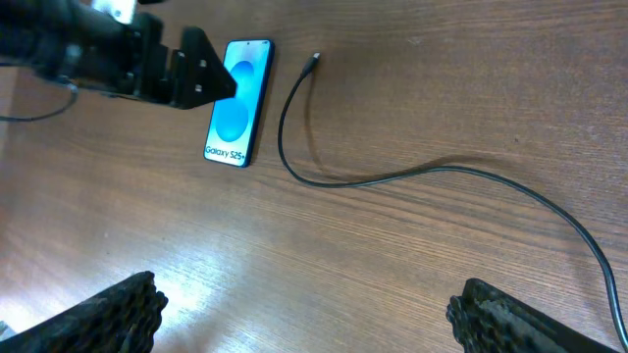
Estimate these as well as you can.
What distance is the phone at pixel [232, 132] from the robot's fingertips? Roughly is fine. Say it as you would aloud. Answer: thirteen inches
